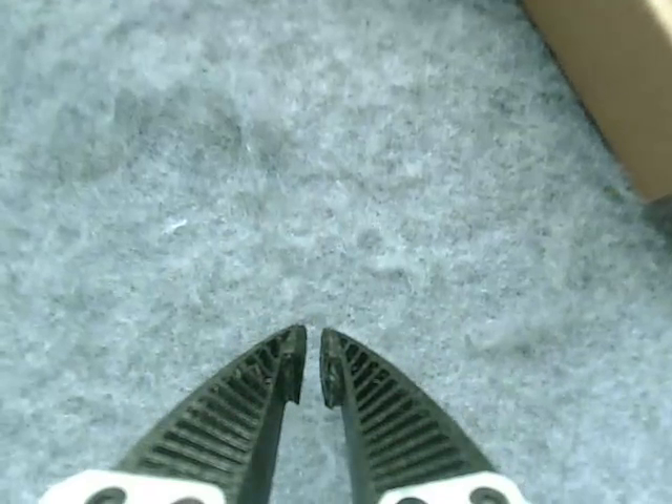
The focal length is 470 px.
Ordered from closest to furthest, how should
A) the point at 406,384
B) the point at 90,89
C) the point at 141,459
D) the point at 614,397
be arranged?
the point at 141,459 → the point at 406,384 → the point at 614,397 → the point at 90,89

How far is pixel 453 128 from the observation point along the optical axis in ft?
0.474

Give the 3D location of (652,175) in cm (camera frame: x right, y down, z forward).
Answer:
(8.3, -2.1, 12.9)

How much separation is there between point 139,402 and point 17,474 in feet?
0.134

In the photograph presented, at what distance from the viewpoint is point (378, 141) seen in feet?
0.476

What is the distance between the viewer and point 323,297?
139 millimetres

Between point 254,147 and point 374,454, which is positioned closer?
point 374,454

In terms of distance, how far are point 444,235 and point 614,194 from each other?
0.167 feet

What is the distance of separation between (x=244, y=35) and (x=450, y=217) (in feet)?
0.290

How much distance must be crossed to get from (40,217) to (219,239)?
56mm

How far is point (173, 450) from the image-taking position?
8.4 cm

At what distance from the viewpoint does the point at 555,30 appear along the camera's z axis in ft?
0.456

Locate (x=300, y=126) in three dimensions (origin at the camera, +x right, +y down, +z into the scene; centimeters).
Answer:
(-1.5, -3.9, 14.7)

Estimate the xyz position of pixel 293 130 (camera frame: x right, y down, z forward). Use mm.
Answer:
(-17, -38, 147)

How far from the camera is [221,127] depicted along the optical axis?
0.487ft

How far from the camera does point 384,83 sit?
0.485ft

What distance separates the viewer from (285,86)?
0.490ft

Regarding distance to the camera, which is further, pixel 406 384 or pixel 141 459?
pixel 406 384

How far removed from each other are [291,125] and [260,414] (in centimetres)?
8.9

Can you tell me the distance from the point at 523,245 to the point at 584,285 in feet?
0.066

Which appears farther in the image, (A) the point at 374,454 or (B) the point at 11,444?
(B) the point at 11,444

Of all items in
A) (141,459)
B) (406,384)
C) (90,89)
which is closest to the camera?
(141,459)

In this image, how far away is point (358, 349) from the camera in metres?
0.115
